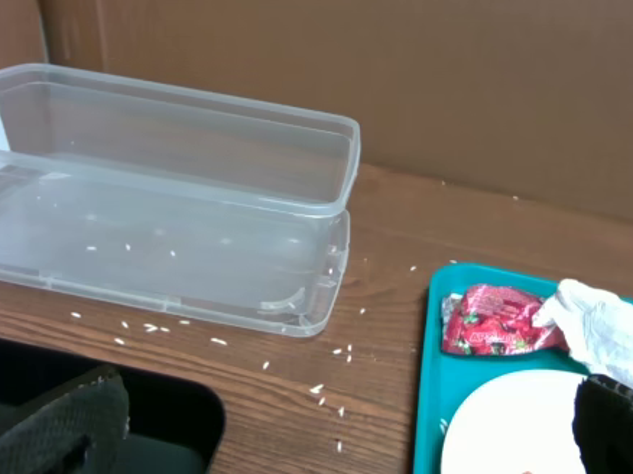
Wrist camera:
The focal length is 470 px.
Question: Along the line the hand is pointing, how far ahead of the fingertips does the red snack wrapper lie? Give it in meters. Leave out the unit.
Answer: 0.204

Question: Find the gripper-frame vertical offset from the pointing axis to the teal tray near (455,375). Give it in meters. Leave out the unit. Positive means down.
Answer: 0.162

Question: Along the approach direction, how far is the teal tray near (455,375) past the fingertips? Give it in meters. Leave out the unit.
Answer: 0.175

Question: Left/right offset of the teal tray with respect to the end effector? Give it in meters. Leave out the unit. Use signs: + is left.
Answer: -0.072

